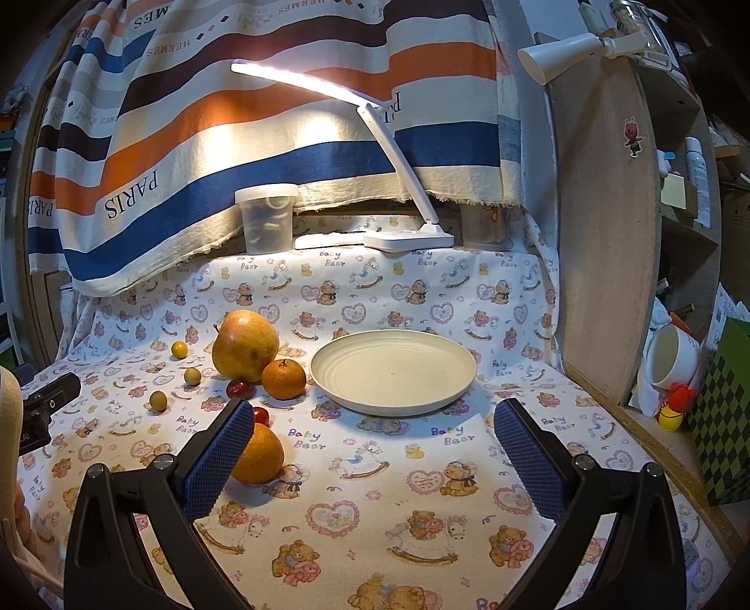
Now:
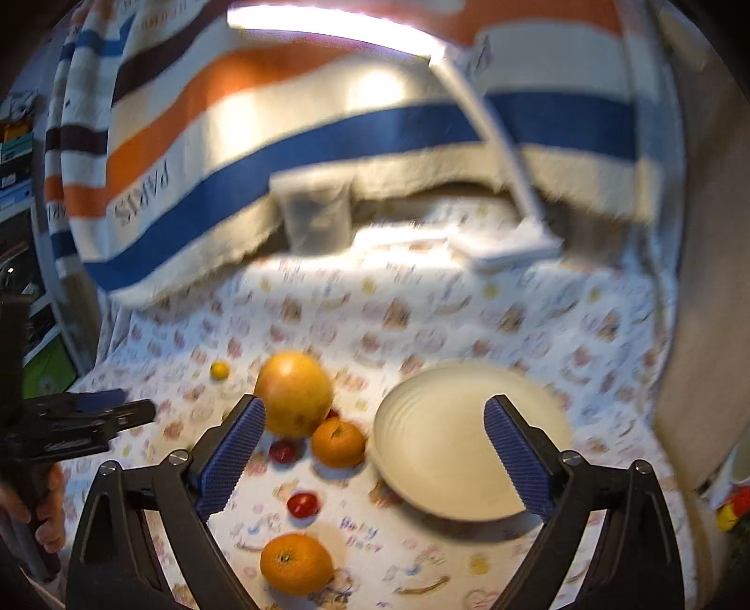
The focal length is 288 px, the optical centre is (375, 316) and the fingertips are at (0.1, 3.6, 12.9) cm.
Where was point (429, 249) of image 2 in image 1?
[351, 246]
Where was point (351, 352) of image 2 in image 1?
[291, 328]
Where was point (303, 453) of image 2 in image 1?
[254, 393]
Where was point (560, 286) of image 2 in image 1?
[454, 263]
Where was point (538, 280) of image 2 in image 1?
[435, 259]
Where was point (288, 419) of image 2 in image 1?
[245, 352]
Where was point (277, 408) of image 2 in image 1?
[234, 345]
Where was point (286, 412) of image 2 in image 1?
[242, 347]
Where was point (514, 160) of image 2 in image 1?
[414, 176]
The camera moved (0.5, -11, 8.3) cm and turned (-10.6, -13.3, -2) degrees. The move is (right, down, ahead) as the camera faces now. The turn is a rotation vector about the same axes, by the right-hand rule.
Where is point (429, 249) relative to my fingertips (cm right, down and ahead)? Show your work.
Same point in image 1: (351, 246)
Lens distortion: small
Without the rotation = (351, 246) rotated by (10.6, 13.3, 2) degrees = (423, 185)
Parallax in y = 185 - 249 = -64 px
Pixels from centre = 185 - 316 = -131 px
Depth = (focal length × move down - pixels from centre × move ahead) / parallax = (288 × (-11) - (-131) × 8.3) / (-64) = (-3168 - (-1087.3)) / (-64) = -2080.7 / (-64) = 32.5 cm
Right of the camera ≈ 6.2 cm
Down from the camera ≈ -7.8 cm
From the fingertips = (right, down, depth) - fingertips = (6.2, -7.8, 32.5) - (0.1, 3.6, 12.9) = (6.1, -11.4, 19.6) cm
Is that point where the fingertips would close? no
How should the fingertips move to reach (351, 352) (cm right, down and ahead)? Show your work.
Same point in image 1: (291, 328)
Lens distortion: small
Without the rotation = (291, 328) rotated by (10.6, 13.3, 2) degrees = (360, 273)
Parallax in y = 273 - 352 = -79 px
Pixels from centre = 273 - 316 = -43 px
Depth = (focal length × move down - pixels from centre × move ahead) / parallax = (288 × (-11) - (-43) × 8.3) / (-79) = (-3168 - (-356.9)) / (-79) = -2811.1 / (-79) = 35.6 cm
Right of the camera = (x - centre x) × depth / focal length = (351 - 375) × 35.6 / 288 = -3.0 cm
Down from the camera = (y - centre y) × depth / focal length = (352 - 316) × 35.6 / 288 = 4.5 cm
From the fingertips = (right, down, depth) - fingertips = (-3.0, 4.5, 35.6) - (0.1, 3.6, 12.9) = (-3.1, 0.9, 22.7) cm
Is that point where the fingertips would close? no
